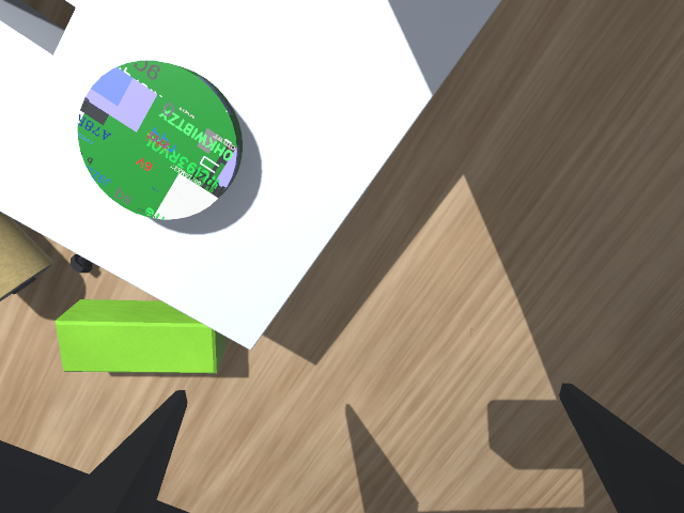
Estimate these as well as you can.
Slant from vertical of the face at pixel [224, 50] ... 90 degrees
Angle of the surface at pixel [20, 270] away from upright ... 40 degrees
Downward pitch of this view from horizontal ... 71 degrees
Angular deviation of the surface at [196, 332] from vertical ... 89 degrees
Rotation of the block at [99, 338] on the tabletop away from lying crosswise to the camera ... 3 degrees
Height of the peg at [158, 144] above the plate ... 0.5 inches
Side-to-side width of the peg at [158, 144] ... 2.0 inches
